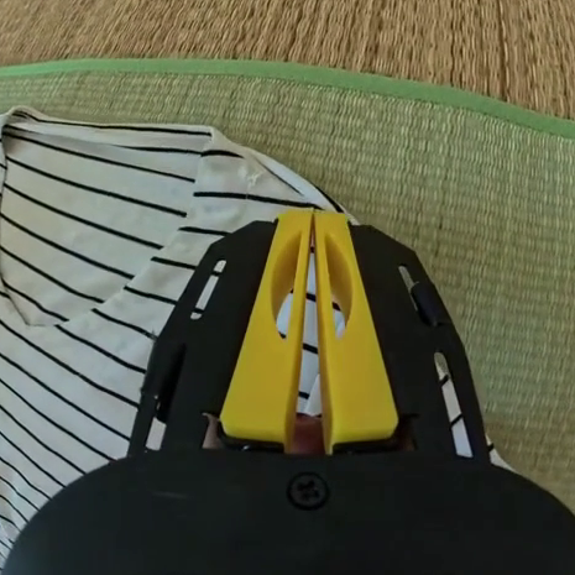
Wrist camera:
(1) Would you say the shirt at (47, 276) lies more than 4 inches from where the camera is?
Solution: yep
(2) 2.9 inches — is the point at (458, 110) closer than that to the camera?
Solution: nope
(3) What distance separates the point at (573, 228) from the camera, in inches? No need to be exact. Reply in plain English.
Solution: Close to 6 inches.
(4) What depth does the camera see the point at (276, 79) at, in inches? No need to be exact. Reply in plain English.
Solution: It's roughly 8 inches from the lens.
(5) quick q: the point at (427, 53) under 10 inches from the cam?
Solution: yep
